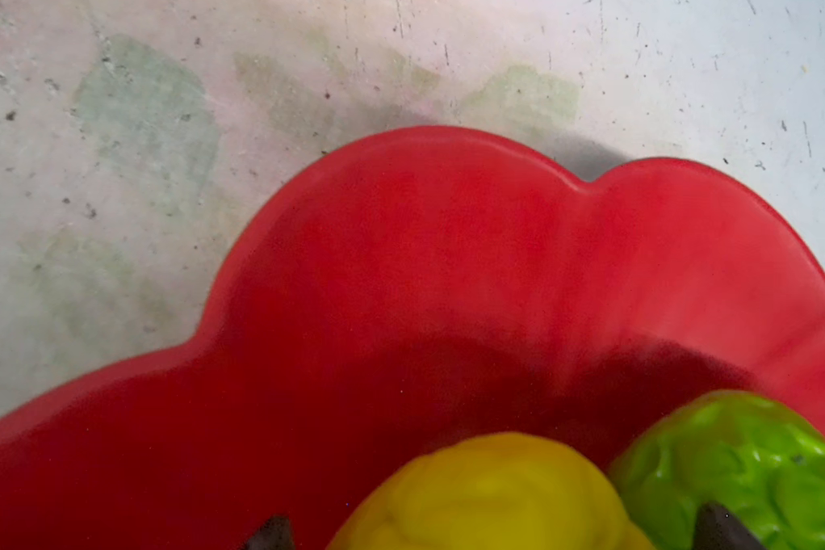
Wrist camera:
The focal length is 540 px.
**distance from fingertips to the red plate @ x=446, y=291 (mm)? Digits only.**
51

